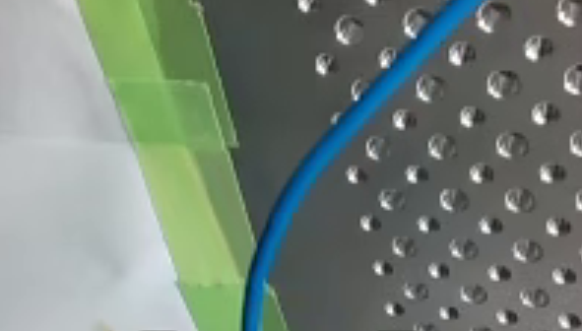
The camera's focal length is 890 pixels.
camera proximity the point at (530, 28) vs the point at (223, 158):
the point at (530, 28)
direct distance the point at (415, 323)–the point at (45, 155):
15 cm
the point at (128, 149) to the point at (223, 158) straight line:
4 cm
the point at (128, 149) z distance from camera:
32 cm
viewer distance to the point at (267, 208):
31 cm
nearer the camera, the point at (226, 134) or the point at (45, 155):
the point at (226, 134)
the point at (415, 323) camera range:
32 cm
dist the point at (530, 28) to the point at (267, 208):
11 cm
